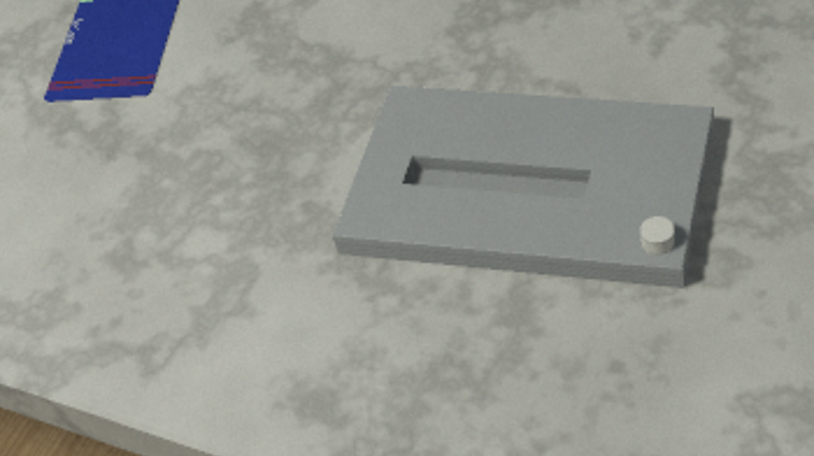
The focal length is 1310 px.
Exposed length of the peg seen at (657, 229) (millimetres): 8
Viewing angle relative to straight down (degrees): 42
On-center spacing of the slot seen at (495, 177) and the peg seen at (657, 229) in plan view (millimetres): 77
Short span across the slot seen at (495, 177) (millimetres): 16
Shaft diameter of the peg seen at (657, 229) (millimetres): 13
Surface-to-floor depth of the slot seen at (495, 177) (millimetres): 8
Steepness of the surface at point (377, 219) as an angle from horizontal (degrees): 0
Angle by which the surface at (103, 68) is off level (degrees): 0
